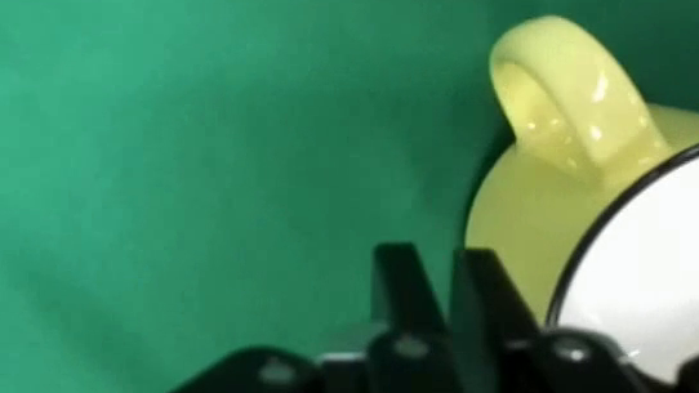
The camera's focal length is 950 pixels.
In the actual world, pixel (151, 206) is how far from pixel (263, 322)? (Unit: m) 0.050m.
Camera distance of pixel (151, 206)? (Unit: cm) 27.5cm.
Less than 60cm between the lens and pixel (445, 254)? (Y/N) Y.
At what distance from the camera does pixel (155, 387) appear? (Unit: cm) 29.0cm.
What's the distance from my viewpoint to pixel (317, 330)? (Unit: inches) 11.5in.
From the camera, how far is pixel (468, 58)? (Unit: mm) 278mm.
